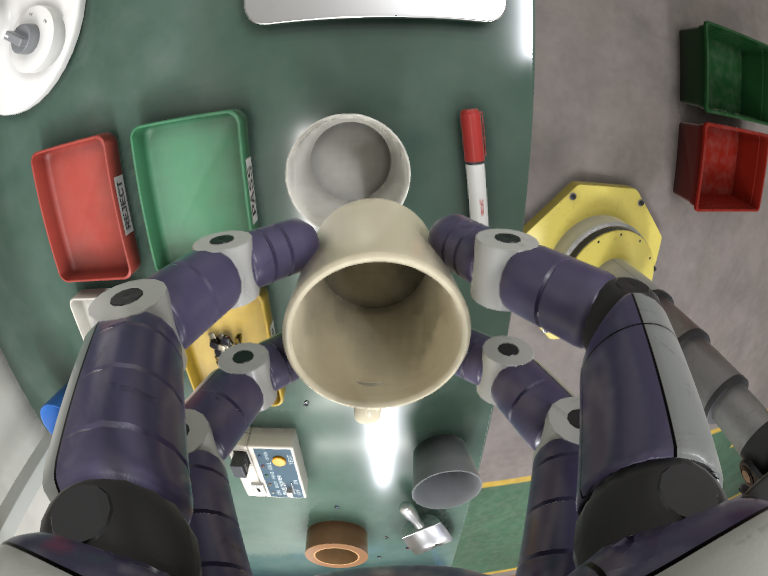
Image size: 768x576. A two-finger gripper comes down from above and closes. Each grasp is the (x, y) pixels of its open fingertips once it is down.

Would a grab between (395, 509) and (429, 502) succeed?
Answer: Yes

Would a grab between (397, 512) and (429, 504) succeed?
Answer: Yes

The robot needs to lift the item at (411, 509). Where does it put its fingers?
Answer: [[400, 515], [429, 505]]

